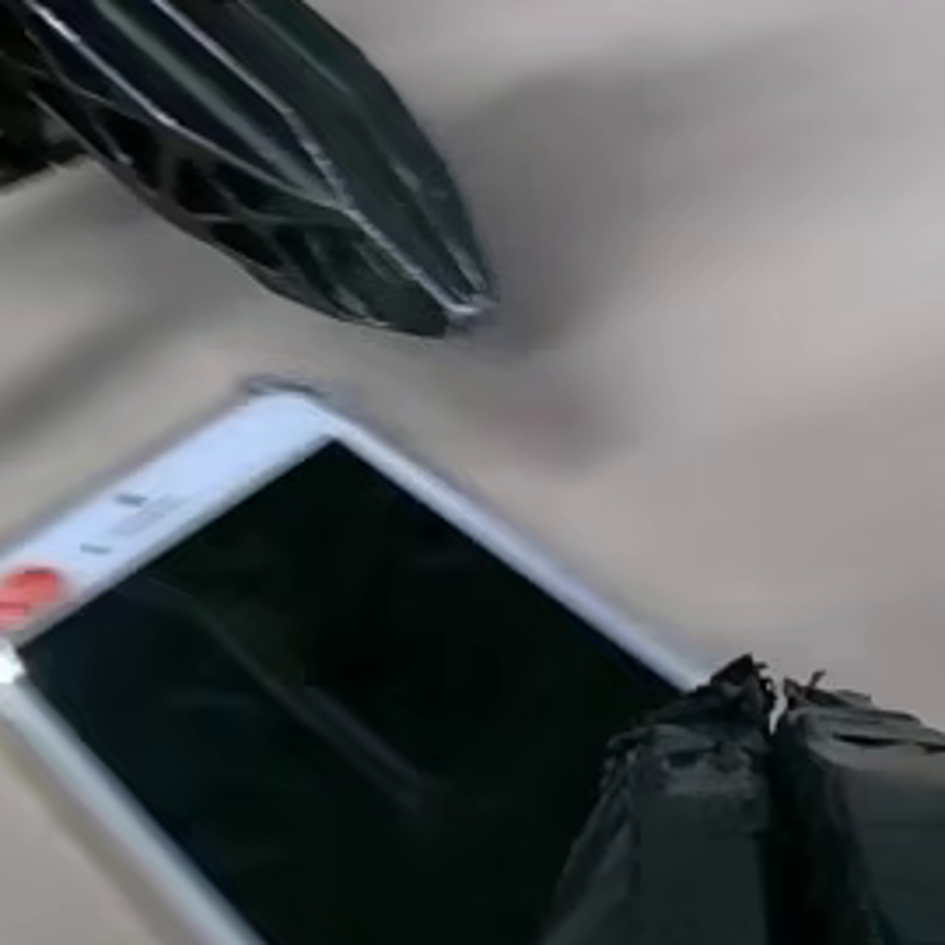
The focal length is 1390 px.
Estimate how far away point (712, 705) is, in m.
0.088
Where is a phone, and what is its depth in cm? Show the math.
Location: (327, 701)
Edges: (165, 926), (582, 590)
Apparent span = sqrt((582 - 165)^2 + (926 - 590)^2) = 536 px
Real span ≈ 6.0 cm
Distance = focal length * real span / apparent span = 1390 * 6.0 / 536 = 15.6 cm
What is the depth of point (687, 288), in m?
0.199
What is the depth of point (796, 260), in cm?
20.1
